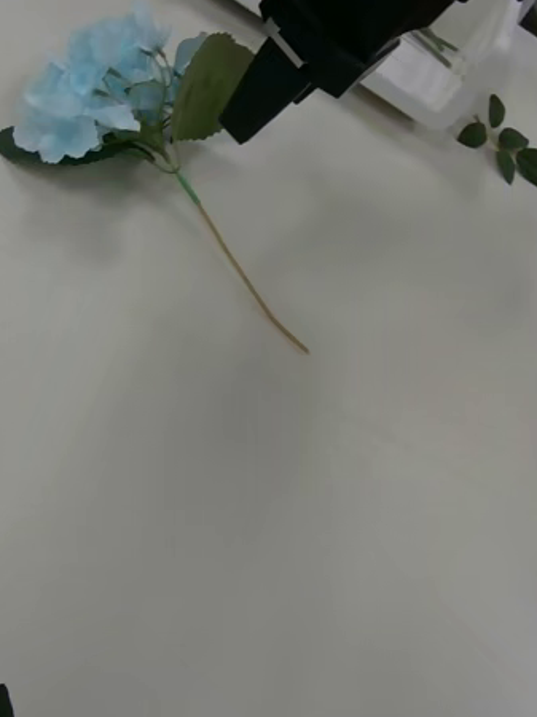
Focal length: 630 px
ok so the spot at pixel [488, 172] and the spot at pixel [386, 499], which one is further away from the camera in this shot
Tell me briefly.

Probably the spot at pixel [488, 172].

Determine whether the spot at pixel [133, 152] or the spot at pixel [268, 147] is closer to the camera. Answer in a sentence.

The closer one is the spot at pixel [133, 152].

Find the real distance, not the image one, between the spot at pixel [488, 172] and the spot at pixel [168, 300]. Roughly is fine. Answer in a sentence.

The distance is about 464 mm.

Give me the depth of the spot at pixel [482, 623]. Roughly is fine. Answer in a sentence.

The spot at pixel [482, 623] sits about 404 mm away.

How far is the spot at pixel [168, 300] from me, looking through this camera? Roughly is fine. Tell me briefly.

Roughly 448 mm from the viewpoint.

What distance separates the spot at pixel [126, 40] from the camera? Roughly is fine. Tell me briefly.

445 mm or so.

